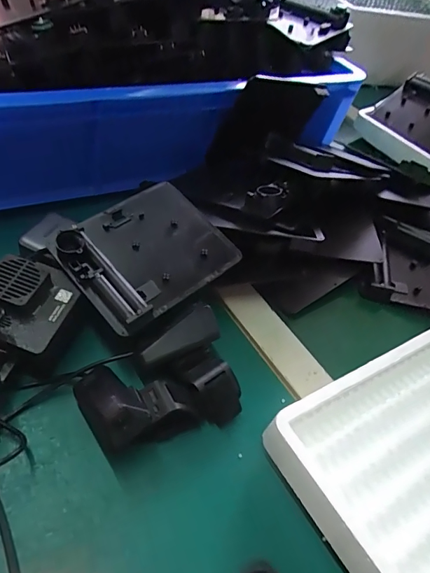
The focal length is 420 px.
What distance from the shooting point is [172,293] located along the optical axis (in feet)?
1.122

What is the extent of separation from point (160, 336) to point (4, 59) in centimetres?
28.5

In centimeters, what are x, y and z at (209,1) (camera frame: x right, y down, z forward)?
(-0.8, -31.1, 47.6)

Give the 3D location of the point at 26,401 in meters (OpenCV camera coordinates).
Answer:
(-0.143, 0.087, 0.306)

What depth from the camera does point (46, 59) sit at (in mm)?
406

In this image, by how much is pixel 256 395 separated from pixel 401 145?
0.502 m

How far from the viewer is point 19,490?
26.9 cm

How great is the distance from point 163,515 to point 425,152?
2.039 ft

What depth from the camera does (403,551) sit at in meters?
0.270

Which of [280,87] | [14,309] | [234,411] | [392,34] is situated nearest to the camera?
[14,309]

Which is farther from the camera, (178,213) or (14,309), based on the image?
(178,213)

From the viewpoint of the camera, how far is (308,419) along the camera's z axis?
12.37 inches

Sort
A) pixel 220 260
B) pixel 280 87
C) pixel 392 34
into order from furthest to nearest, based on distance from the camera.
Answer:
pixel 392 34
pixel 280 87
pixel 220 260

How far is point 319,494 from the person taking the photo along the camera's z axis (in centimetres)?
27.5

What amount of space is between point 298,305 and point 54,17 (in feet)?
1.165

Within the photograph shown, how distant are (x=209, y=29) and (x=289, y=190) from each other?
21.5 centimetres

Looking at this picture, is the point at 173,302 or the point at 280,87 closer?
the point at 173,302

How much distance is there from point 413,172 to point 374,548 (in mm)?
460

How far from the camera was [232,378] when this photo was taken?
33.4 cm

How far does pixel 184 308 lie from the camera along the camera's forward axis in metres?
0.341

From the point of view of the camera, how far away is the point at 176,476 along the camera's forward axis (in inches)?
11.75

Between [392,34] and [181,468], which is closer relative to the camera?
[181,468]

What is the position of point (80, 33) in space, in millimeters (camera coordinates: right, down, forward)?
(-128, -239, 402)
